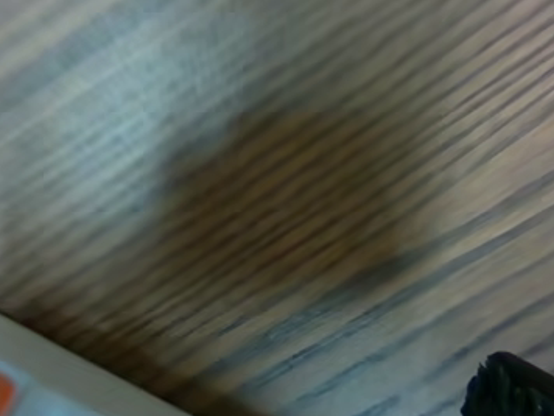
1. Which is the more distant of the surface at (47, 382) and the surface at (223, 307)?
the surface at (223, 307)
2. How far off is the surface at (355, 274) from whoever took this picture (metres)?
0.128 meters
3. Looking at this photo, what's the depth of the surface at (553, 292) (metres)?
0.133 meters
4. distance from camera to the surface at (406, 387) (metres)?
0.133 meters
